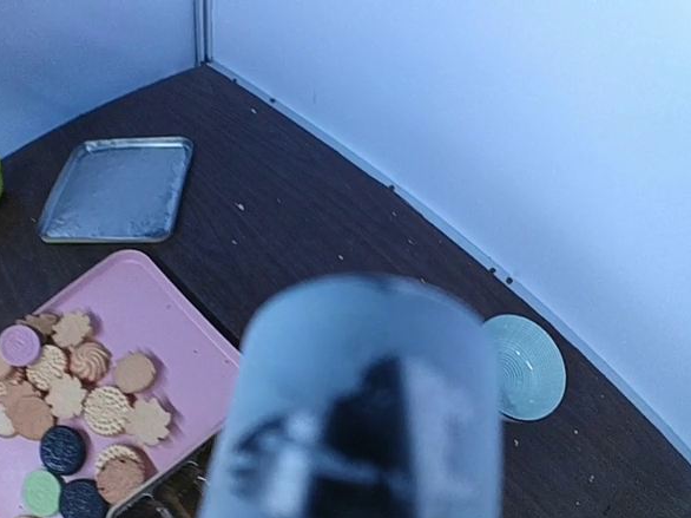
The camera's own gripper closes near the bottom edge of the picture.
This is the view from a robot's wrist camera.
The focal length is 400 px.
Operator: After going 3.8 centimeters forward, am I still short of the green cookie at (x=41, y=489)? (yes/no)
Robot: yes
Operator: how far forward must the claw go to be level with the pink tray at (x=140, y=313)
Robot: ~26.4 centimeters
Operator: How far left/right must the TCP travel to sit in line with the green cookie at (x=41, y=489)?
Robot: 26.4 centimeters to the left
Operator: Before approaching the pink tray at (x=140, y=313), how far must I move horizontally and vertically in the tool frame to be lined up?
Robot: 20.4 centimeters to the left / 9.3 centimeters down
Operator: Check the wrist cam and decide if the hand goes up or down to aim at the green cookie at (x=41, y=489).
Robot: down
